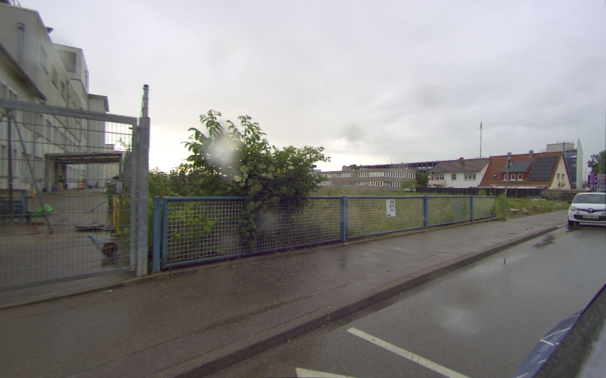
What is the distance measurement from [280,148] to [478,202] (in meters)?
11.1

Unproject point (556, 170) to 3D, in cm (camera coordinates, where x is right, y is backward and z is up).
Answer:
(4388, -5337, 242)

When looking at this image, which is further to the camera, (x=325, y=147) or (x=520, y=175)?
(x=520, y=175)

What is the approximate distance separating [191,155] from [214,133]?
0.60 metres

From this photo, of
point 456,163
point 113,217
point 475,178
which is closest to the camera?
point 113,217

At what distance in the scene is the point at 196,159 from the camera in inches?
214

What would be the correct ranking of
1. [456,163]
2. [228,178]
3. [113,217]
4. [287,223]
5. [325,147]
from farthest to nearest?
[456,163]
[325,147]
[287,223]
[228,178]
[113,217]

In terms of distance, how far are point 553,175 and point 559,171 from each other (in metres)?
1.74

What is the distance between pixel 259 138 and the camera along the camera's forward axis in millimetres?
6156

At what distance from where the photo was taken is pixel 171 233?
4.76 meters

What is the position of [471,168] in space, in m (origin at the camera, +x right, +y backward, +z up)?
(35.69, -64.82, 3.48)

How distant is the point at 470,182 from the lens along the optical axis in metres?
64.9

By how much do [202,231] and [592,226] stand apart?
16.7m

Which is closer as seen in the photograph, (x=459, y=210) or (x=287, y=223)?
(x=287, y=223)

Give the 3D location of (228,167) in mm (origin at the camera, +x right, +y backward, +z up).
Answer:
(-1357, -5991, 329)

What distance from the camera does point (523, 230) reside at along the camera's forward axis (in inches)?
424

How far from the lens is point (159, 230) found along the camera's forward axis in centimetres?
447

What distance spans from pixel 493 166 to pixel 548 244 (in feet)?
209

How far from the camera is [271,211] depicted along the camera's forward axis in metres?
5.61

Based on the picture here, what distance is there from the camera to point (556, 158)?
54.7 m

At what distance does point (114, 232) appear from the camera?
4072 mm

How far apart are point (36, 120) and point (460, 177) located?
2728 inches

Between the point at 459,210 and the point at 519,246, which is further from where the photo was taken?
the point at 459,210
